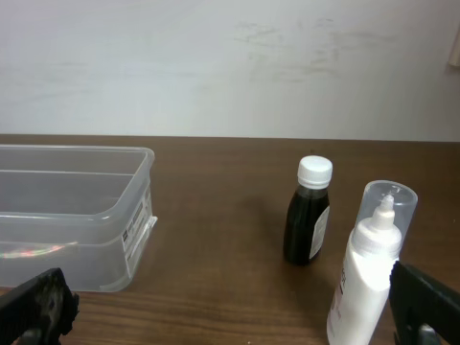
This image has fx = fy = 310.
Question: Given the gripper's current pointing direction, how far ahead of the fingertips is the container located at <14, 238>? Answer in meters.
Answer: 0.150

Question: Which side would I find the container located at <14, 238> on relative to my fingers, left or right?
Answer: left

